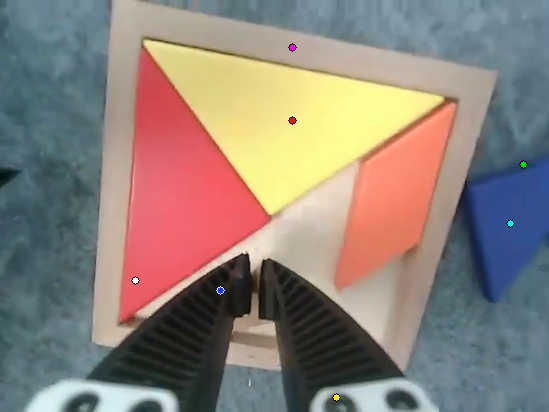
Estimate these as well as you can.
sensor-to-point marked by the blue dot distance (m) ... 0.108
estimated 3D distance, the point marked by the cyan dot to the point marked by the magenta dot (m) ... 0.097
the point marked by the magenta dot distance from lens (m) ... 0.120
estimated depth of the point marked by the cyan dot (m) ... 0.138
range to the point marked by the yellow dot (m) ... 0.073
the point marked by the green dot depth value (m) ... 0.139
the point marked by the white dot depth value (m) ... 0.141
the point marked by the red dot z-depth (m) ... 0.126
